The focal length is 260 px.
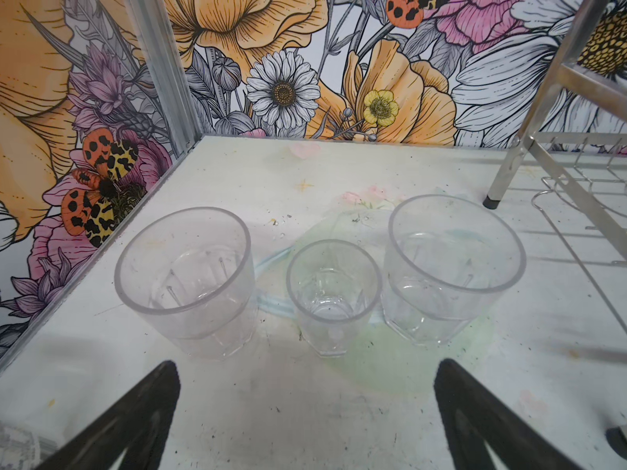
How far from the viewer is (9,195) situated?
0.250 m

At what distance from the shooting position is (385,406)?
0.193 m

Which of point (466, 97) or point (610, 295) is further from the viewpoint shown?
point (466, 97)

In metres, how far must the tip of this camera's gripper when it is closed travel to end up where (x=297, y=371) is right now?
0.124

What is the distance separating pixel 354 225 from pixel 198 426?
0.748 feet

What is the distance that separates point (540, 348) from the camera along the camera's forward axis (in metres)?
0.219

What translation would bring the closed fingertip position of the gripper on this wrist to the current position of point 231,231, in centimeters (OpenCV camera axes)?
(-6.0, -5.0, 10.3)

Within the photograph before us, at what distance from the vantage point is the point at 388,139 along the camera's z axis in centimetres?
48.3

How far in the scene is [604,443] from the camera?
0.178 metres

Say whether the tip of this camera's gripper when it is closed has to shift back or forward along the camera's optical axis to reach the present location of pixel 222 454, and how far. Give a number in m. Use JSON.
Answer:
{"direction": "forward", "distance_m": 0.079}

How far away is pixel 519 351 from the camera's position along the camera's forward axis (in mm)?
217

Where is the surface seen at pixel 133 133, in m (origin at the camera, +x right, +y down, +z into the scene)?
(-0.275, -0.145, 0.393)

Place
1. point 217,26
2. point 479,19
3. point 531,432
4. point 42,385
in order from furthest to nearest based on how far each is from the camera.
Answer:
point 217,26 > point 479,19 > point 42,385 > point 531,432

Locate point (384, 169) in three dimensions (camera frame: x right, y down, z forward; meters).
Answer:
(0.106, -0.093, 0.394)

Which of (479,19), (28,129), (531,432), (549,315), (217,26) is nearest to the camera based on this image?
(531,432)

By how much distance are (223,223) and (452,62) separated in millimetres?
407

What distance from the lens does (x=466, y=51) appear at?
0.378 m

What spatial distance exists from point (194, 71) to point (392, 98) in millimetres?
340

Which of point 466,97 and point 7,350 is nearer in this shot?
point 7,350

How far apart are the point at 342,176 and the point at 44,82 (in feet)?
1.161

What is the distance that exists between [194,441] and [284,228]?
0.646 ft

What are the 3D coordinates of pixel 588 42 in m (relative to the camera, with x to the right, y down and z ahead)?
(0.374, -0.244, 0.357)

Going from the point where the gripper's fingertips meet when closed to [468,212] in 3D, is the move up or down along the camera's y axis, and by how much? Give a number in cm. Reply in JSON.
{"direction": "up", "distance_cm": 6.4}

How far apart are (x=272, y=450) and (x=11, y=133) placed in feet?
1.159

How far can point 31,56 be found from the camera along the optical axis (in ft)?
0.837

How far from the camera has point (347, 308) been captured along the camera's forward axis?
24.0 centimetres

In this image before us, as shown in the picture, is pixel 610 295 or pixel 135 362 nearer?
pixel 135 362
